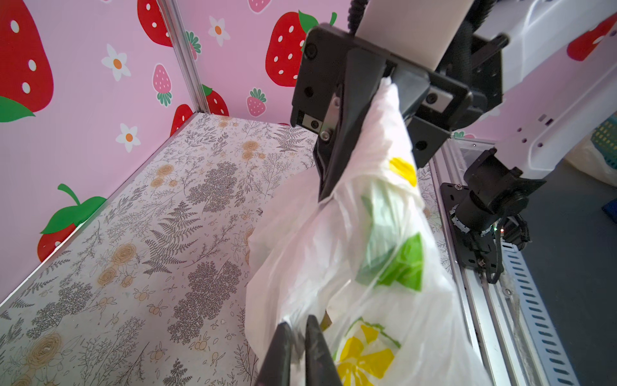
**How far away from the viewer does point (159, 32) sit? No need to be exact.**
57 centimeters

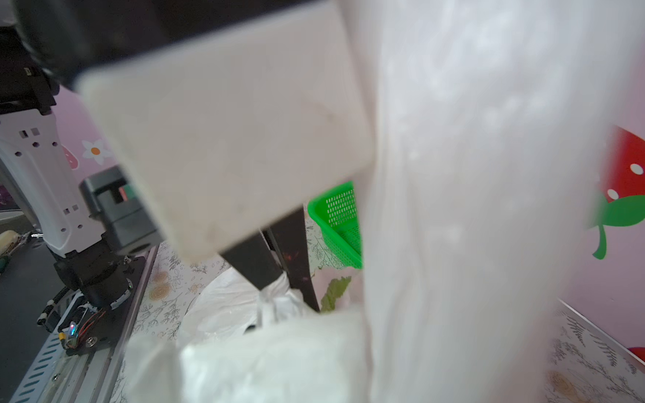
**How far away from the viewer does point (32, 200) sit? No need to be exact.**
29 centimeters

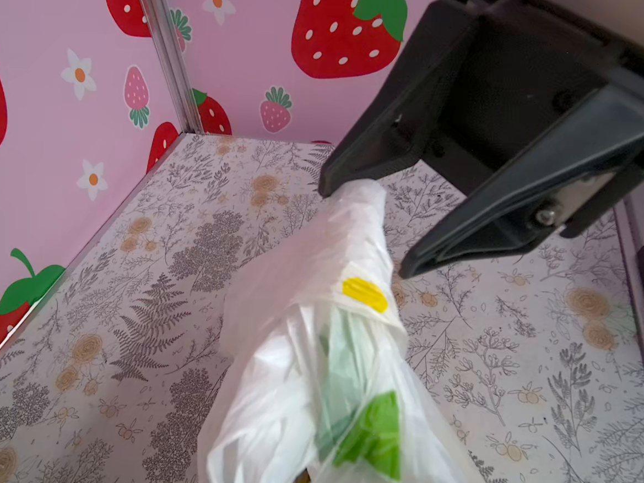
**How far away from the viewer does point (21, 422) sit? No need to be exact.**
36 centimeters

